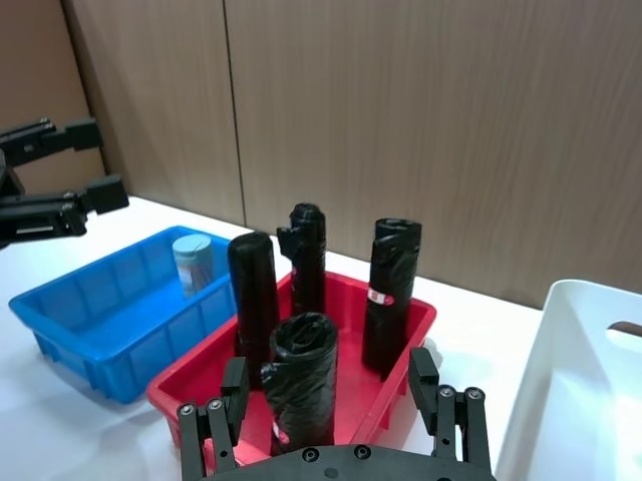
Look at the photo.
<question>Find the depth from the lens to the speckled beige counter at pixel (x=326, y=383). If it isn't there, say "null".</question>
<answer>null</answer>
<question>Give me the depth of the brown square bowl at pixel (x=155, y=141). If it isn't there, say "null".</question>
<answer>null</answer>
